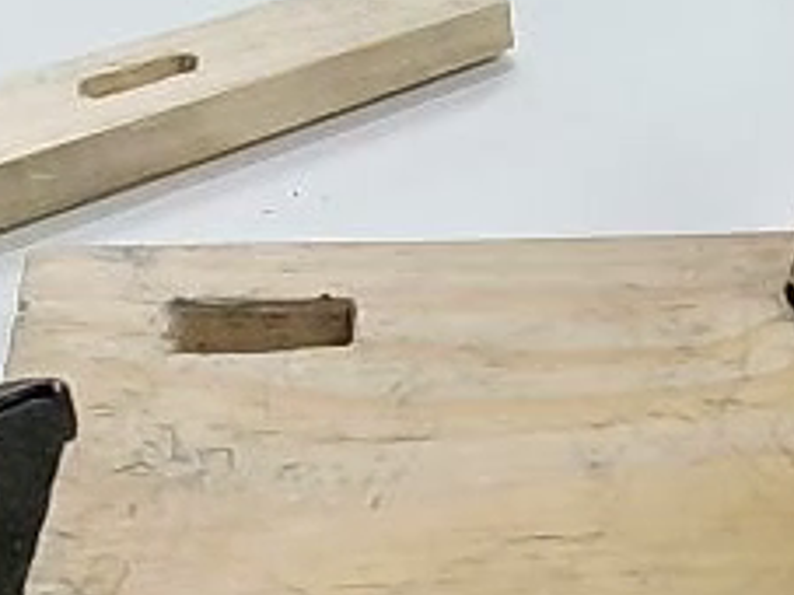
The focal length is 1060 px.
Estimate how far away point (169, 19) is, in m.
0.326
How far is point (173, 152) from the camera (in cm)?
27.8
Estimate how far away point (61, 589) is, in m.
0.180
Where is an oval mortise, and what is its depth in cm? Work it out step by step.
Location: (201, 323)
Edge pixels: (169, 326), (354, 322)
Size in the image = √((354 - 169)² + (326 - 322)²) = 185 px
True size ≈ 3.9 cm
Distance = focal length · true size / size in the image = 1060 · 3.9 / 185 = 22.3 cm
